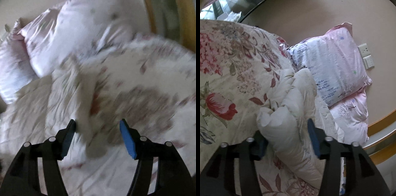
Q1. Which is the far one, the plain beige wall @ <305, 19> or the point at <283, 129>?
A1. the plain beige wall @ <305, 19>

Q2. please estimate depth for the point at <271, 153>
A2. 12.1 cm

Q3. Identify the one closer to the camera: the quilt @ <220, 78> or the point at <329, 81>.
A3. the quilt @ <220, 78>

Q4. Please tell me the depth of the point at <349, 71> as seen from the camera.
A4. 42.1 cm

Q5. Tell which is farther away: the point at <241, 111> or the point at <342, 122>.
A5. the point at <342, 122>

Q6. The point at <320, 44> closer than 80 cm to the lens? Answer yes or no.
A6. yes

